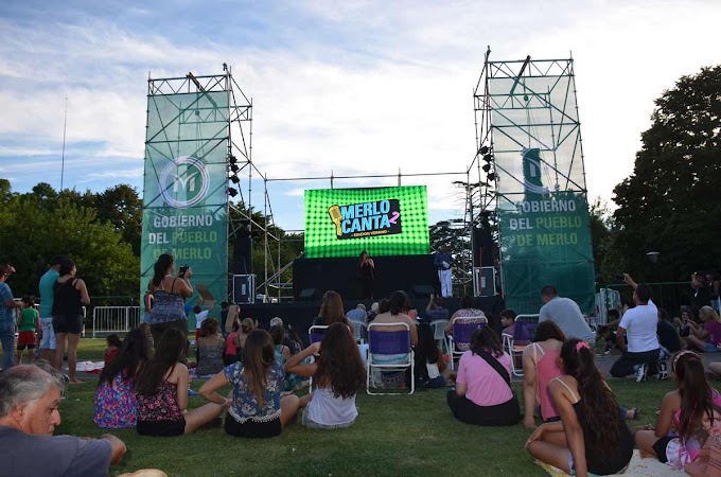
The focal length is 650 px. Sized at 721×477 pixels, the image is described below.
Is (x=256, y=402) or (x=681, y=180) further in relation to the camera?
(x=681, y=180)

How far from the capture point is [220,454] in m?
4.22

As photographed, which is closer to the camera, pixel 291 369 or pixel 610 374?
pixel 291 369

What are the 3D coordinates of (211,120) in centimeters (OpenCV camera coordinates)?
(-398, -316, 1731)

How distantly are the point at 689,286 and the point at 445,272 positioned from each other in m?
9.06

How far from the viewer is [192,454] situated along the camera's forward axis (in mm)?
4238

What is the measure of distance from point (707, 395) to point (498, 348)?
2.04 meters

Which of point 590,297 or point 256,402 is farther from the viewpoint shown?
point 590,297

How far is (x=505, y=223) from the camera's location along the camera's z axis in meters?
16.2

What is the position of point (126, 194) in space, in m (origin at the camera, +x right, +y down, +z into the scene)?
(-16.60, -3.13, 46.03)

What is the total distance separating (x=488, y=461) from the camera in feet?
13.1

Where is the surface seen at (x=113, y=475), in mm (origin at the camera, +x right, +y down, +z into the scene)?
(-1360, 1308, 3576)

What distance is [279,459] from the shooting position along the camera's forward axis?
13.3 feet

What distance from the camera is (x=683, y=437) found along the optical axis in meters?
3.54

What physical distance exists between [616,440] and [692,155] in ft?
86.0

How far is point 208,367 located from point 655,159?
78.9ft

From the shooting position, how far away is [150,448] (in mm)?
4387

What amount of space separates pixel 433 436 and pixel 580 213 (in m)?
12.8

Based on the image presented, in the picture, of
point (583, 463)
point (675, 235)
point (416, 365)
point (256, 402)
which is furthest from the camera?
point (675, 235)

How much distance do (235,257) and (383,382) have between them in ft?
32.5

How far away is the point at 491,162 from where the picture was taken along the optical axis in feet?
55.4

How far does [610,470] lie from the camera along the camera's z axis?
353 centimetres

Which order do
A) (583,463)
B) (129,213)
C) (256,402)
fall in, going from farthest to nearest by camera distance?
1. (129,213)
2. (256,402)
3. (583,463)
